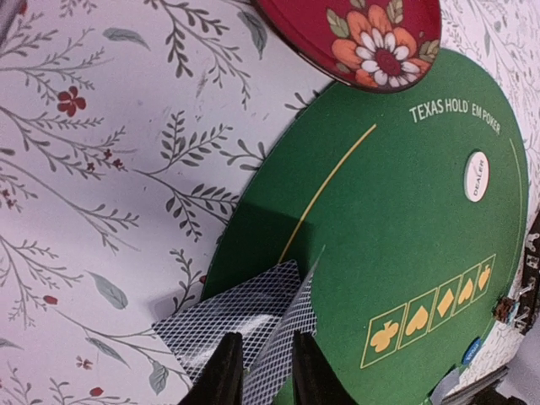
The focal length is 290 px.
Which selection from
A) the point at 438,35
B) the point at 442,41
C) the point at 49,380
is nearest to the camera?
the point at 49,380

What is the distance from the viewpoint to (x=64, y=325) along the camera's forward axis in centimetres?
11.8

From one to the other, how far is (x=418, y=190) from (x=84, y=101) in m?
0.214

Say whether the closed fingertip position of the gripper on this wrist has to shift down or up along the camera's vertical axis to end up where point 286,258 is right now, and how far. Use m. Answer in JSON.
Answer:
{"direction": "up", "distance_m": 0.018}

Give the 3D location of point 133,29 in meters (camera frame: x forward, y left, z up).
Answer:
(0.108, 0.062, 0.079)

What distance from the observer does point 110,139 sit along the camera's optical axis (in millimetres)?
115

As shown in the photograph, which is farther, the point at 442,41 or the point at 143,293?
the point at 442,41

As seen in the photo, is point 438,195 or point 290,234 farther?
point 438,195

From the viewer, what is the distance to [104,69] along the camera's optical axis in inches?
4.23

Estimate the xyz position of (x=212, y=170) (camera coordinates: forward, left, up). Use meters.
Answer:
(0.136, 0.027, 0.014)

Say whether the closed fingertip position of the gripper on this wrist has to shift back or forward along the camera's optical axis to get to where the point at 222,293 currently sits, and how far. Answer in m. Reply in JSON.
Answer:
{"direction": "forward", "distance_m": 0.049}

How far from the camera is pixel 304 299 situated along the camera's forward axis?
0.158 meters

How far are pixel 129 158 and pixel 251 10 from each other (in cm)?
9.6

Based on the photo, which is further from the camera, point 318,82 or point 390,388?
point 390,388

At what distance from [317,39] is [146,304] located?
163 millimetres

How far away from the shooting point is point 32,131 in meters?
0.099

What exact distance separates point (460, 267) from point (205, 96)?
0.276 metres

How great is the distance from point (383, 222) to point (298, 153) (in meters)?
0.080

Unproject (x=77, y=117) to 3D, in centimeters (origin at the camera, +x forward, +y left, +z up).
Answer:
(10.7, 8.6, 3.7)

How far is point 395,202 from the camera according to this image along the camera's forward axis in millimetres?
183

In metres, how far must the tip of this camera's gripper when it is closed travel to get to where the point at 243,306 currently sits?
0.049

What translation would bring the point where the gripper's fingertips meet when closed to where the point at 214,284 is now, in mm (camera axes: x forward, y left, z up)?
(51, 28, 6)

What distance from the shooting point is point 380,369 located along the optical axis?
22.1cm

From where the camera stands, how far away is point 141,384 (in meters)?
0.140

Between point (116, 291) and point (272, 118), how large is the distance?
0.391 ft

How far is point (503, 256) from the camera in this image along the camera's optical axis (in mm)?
293

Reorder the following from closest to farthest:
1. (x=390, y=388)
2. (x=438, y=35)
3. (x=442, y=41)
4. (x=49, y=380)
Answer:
(x=49, y=380) < (x=438, y=35) < (x=442, y=41) < (x=390, y=388)
